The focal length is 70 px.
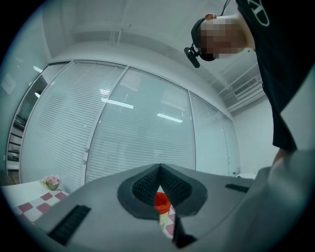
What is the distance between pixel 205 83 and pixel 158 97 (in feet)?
6.378

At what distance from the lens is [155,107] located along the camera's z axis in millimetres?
846

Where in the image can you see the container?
(161, 200)

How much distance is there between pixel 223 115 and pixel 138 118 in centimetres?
234.2

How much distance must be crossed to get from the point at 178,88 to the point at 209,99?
3.125ft

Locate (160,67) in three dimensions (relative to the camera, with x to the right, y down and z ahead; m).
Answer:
(0.030, -1.138, 1.211)

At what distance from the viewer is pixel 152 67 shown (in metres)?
1.127

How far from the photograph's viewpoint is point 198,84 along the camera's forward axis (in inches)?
62.55

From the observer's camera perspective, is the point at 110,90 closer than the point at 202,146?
Yes

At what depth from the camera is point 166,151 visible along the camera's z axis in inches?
27.94

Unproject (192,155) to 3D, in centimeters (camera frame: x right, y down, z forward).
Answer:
(41.3, 35.6, 82.1)

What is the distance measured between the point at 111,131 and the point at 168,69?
1.540 m

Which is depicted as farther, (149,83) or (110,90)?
(149,83)

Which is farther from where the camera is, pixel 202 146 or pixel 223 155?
pixel 223 155

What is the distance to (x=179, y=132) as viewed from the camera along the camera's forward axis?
0.855 m

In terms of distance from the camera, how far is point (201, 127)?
107.6cm

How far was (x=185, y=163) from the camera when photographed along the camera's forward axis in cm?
74.2

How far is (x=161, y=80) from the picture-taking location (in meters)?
1.091
